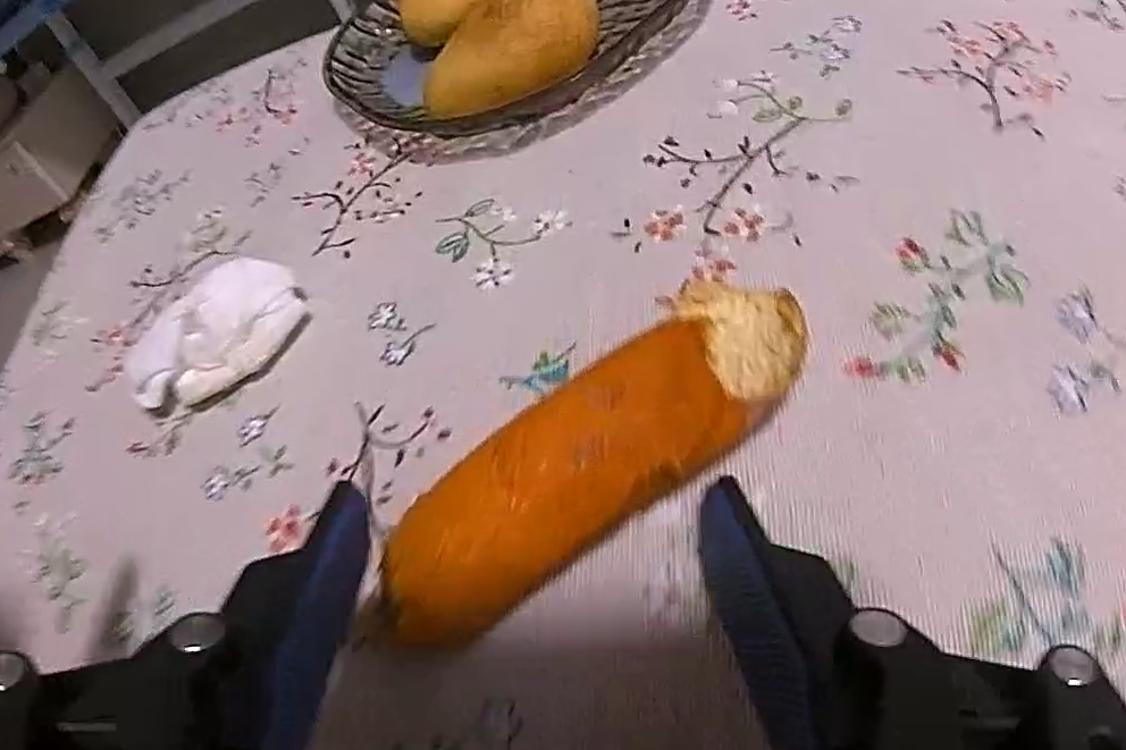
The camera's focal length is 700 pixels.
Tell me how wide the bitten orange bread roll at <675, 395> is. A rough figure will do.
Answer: roughly 1 in
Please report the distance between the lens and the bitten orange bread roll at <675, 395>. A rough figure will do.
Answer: roughly 4 in
